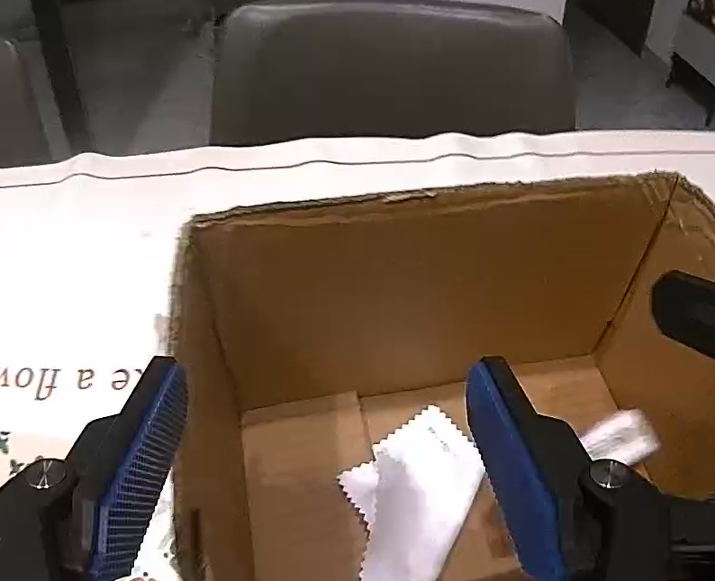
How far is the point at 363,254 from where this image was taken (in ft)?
0.755

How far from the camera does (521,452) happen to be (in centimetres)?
8.8

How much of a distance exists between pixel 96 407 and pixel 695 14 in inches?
104.01

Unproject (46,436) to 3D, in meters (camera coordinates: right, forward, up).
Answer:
(-0.187, 0.293, -0.094)

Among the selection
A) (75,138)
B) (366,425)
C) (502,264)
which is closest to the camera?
(502,264)

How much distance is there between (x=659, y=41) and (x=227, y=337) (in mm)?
2817

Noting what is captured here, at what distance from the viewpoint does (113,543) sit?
0.067 metres

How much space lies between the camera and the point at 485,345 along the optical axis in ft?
0.983

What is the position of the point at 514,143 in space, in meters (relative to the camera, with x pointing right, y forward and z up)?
(0.155, 0.514, 0.140)

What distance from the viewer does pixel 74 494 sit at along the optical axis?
0.067 metres

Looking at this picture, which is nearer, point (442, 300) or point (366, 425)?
point (442, 300)

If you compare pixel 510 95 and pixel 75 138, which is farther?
pixel 75 138

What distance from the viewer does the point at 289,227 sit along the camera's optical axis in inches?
8.34

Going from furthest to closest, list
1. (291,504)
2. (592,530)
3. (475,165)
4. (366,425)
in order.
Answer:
(475,165) → (366,425) → (291,504) → (592,530)

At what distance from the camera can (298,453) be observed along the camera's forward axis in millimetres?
290

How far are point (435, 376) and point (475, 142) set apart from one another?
282 millimetres

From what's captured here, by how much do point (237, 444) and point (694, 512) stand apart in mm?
234

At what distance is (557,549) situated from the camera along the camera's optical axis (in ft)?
0.225

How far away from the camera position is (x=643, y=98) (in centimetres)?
214.0

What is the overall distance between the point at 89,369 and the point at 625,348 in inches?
13.12

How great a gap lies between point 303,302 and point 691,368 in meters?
0.197

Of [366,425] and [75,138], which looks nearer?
[366,425]

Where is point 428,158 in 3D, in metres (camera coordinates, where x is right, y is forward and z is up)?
(0.065, 0.490, 0.118)
